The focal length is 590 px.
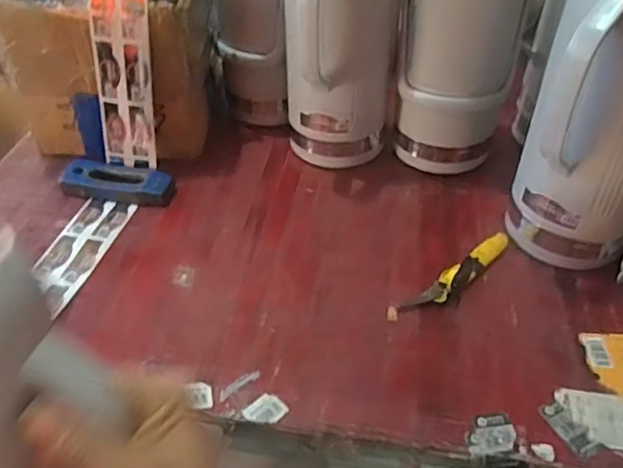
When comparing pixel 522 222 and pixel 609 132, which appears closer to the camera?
pixel 609 132

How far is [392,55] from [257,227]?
275mm

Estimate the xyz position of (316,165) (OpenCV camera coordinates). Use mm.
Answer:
(7, -92, 799)

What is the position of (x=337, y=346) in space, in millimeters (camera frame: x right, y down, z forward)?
(25, 110, 572)

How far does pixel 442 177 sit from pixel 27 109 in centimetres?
57.0

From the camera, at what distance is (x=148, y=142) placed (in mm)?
749

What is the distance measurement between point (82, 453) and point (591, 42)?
1.549ft

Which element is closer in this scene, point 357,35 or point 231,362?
point 231,362

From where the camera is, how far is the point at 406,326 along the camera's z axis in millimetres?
594

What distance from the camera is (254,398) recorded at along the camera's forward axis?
0.531m

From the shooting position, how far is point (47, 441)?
0.827 ft

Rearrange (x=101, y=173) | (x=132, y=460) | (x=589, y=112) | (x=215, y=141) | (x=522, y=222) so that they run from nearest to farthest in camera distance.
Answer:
(x=132, y=460) → (x=589, y=112) → (x=522, y=222) → (x=101, y=173) → (x=215, y=141)

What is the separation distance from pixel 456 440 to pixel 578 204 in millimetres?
267

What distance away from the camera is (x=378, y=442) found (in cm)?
50.3

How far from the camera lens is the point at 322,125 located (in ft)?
2.454

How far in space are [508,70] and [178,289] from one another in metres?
0.467

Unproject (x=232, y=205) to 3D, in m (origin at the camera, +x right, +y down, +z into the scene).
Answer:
(-0.098, -0.036, 0.732)

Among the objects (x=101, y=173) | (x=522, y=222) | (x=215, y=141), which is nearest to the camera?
(x=522, y=222)

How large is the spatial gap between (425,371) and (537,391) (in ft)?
0.335

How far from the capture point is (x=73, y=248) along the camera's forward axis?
26.69 inches

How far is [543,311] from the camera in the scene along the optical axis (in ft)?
1.977

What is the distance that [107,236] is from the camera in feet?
2.279

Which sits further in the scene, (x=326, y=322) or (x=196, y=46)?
(x=196, y=46)
